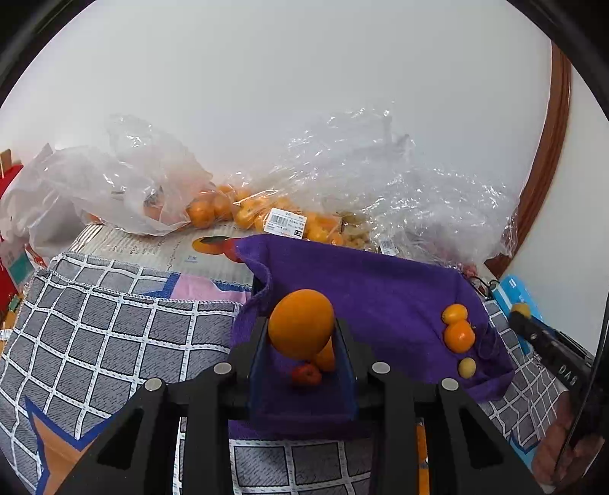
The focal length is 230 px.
Does moving the large orange at <301, 323> leftward, as the camera sees it, eat into the gap between it and the yellowish fruit at <468, 365>?
Answer:
no
Suppose a person claims the large orange at <301, 323> is farther from the lens than the yellowish fruit at <468, 365>. Is that person right or wrong?
Answer:
wrong
Were the photo reflected across its vertical midline, where would the yellowish fruit at <468, 365> end up, right or left?
Answer:
left
If a cord tied at the lens exactly reached the yellowish fruit at <468, 365>, would it be too short for the large orange at <301, 323>?
Answer:
no
